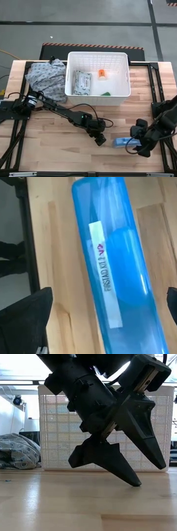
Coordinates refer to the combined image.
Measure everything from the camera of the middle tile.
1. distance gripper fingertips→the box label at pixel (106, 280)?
0.9 centimetres.
